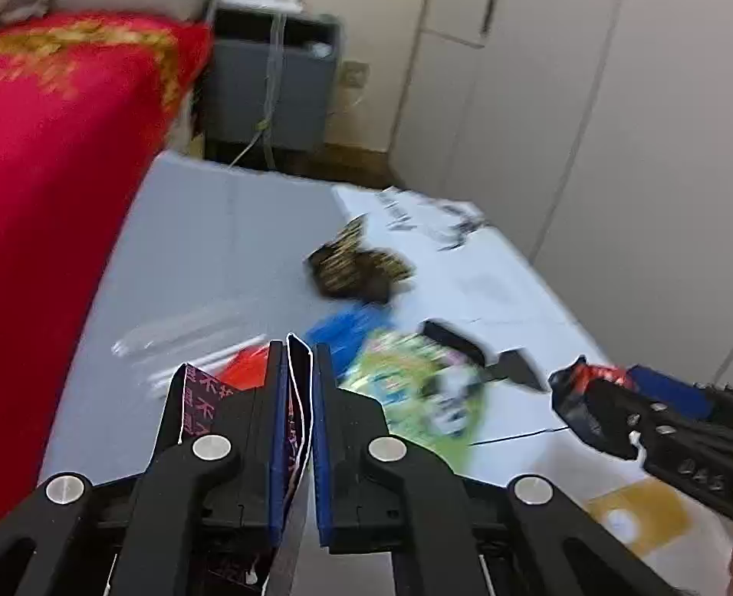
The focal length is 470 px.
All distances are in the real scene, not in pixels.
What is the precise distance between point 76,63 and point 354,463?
59.8 cm

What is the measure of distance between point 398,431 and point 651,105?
609 millimetres

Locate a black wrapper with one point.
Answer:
(293, 473)

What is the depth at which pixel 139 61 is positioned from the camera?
571 mm

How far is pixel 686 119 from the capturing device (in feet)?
1.676

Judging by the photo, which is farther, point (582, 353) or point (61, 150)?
point (582, 353)

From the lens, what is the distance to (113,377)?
0.885 feet

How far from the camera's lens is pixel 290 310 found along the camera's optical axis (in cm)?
38.2

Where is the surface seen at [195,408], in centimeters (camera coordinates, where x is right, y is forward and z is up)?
(-4.0, 10.6, -2.7)

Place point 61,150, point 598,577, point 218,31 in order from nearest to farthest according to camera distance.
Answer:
point 598,577
point 61,150
point 218,31

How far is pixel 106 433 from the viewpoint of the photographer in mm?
236

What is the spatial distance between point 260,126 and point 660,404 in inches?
44.40

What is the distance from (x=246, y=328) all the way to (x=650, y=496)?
0.346 metres

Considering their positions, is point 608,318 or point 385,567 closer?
point 385,567

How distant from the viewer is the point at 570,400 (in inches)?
9.00

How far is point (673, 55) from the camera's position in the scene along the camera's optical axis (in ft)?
1.679

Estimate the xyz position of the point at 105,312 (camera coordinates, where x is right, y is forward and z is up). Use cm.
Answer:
(-19.1, 31.2, -1.5)

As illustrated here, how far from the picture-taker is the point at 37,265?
24.1 centimetres
